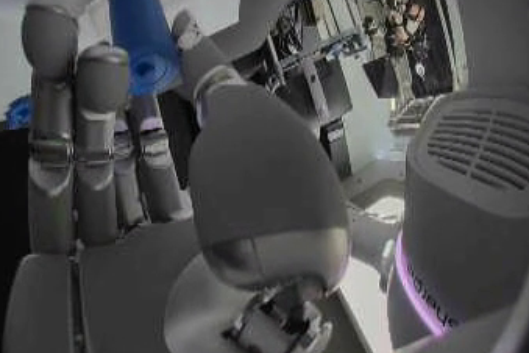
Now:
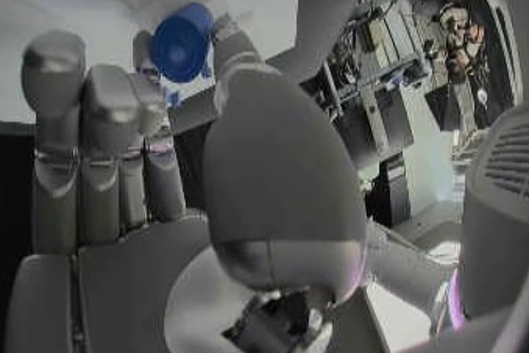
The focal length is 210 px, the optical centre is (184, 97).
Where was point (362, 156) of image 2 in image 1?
[305, 123]
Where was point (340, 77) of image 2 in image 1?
[283, 48]
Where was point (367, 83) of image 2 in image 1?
[308, 54]
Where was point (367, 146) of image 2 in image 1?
[308, 112]
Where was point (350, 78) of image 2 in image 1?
[292, 49]
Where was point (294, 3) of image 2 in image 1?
out of view
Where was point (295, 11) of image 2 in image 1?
out of view
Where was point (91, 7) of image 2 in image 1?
out of view
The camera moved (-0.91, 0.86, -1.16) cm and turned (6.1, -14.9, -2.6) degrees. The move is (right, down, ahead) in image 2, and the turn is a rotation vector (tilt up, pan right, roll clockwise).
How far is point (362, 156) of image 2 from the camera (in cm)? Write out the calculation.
In image 1: (305, 123)
Lens distortion: too large to triangulate
Depth ~ 98.4 cm
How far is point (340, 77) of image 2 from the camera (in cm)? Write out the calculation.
In image 1: (283, 48)
Lens distortion: too large to triangulate
Depth ~ 160.7 cm
